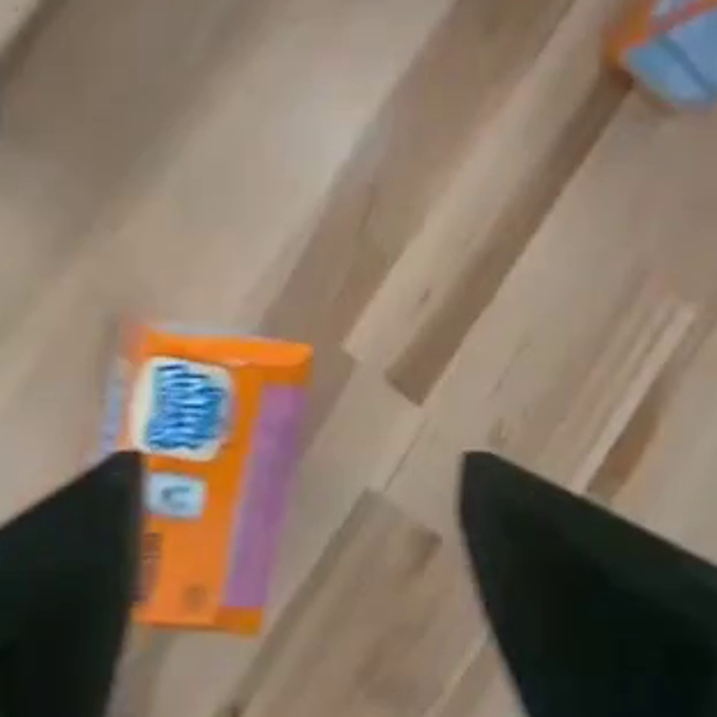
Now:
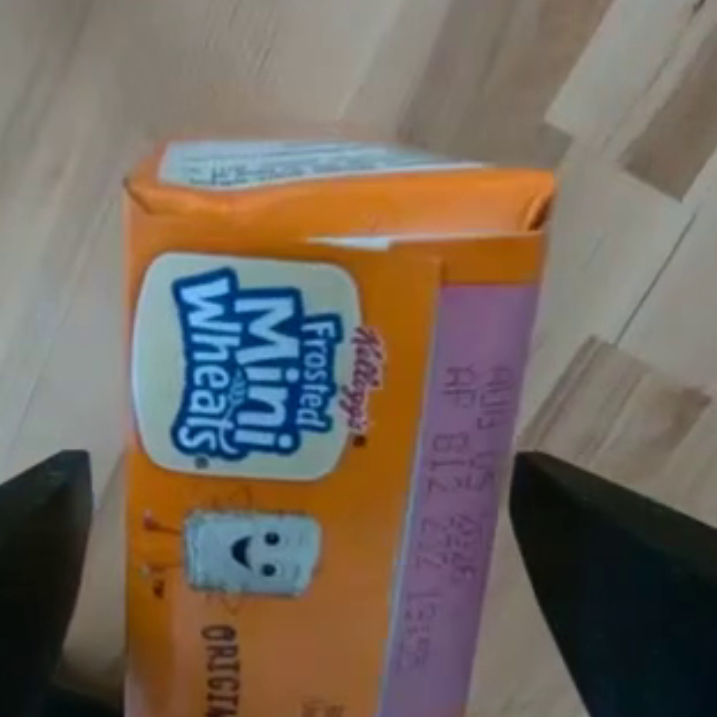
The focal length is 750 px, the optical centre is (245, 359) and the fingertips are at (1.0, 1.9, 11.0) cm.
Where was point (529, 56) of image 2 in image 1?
[333, 314]
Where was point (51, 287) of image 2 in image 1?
[10, 412]
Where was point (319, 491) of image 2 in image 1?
[206, 467]
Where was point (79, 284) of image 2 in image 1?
[31, 410]
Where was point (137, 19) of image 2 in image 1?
[107, 257]
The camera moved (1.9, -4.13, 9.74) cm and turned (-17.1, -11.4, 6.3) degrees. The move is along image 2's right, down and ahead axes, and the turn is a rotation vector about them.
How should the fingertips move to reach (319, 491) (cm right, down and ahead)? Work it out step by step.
In image 1: (206, 467)
Lens distortion: small
With the camera's turn undone = (206, 467) rotated by (17.1, 11.4, -6.3) degrees = (357, 236)
Shift in y = 236 - 491 = -255 px
Pixels from centre = 236 - 359 = -123 px
Depth = (focal length * move down - pixels from centre * move ahead) / shift = (750 * (-4.13) - (-123) * 9.74) / (-255) = (-3097.5 - (-1198.02)) / (-255) = -1899.48 / (-255) = 7.4 cm
Right of the camera = (x - centre x) * depth / focal length = (319 - 245) * 7.4 / 750 = 0.7 cm
Down from the camera = (y - centre y) * depth / focal length = (491 - 359) * 7.4 / 750 = 1.3 cm
From the fingertips = (right, down, depth) - fingertips = (0.7, 1.3, 7.4) - (1.0, 1.9, 11.0) = (-0.3, -0.6, -3.6) cm
Would the fingertips close on that exact spot? maybe
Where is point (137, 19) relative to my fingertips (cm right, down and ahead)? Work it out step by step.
In image 1: (107, 257)
Lens distortion: small
With the camera's turn undone = (107, 257) rotated by (17.1, 11.4, -6.3) degrees = (229, 25)
Shift in x = 229 - 137 = 92 px
Pixels from centre = 229 - 245 = -16 px
Depth = (focal length * move right - pixels from centre * move ahead) / shift = (750 * 1.9 - (-16) * 9.74) / 92 = (1425 - (-155.84)) / 92 = 1580.84 / 92 = 17.2 cm
Right of the camera = (x - centre x) * depth / focal length = (137 - 245) * 17.2 / 750 = -2.5 cm
Down from the camera = (y - centre y) * depth / focal length = (19 - 359) * 17.2 / 750 = -7.8 cm
From the fingertips = (right, down, depth) - fingertips = (-2.5, -7.8, 17.2) - (1.0, 1.9, 11.0) = (-3.5, -9.7, 6.2) cm
Would the fingertips close on that exact spot? no
